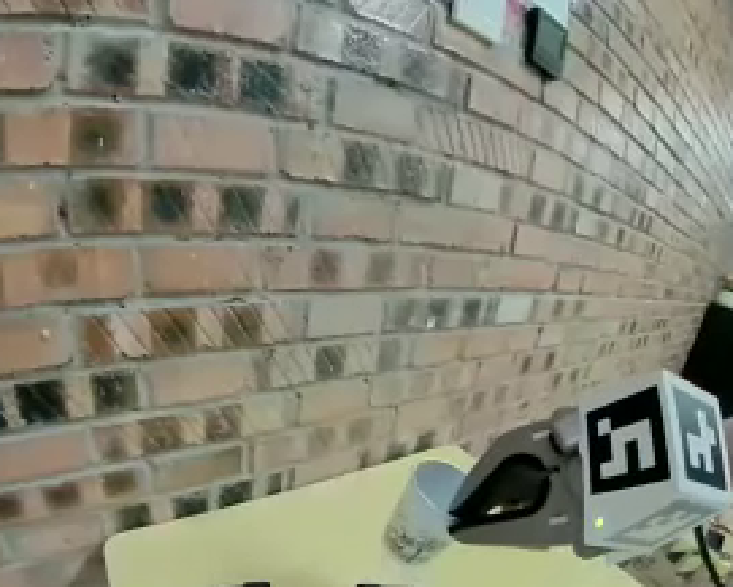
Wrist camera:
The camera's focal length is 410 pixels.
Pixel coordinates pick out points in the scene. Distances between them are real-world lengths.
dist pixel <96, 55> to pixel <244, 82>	131 mm
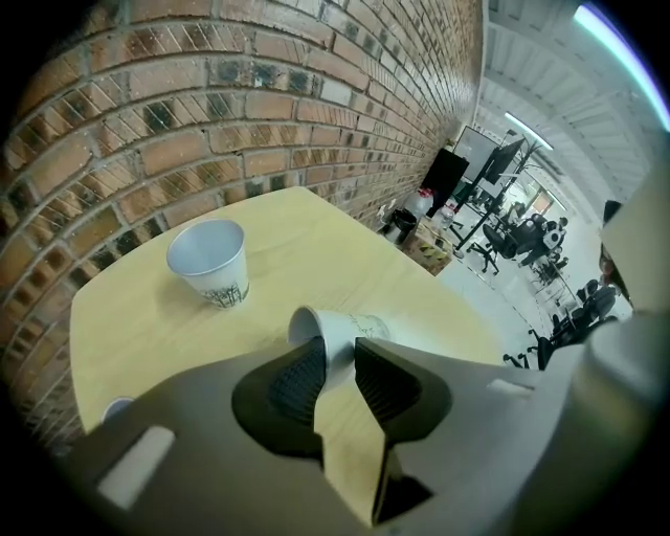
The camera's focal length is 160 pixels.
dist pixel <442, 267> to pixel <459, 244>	1027 mm
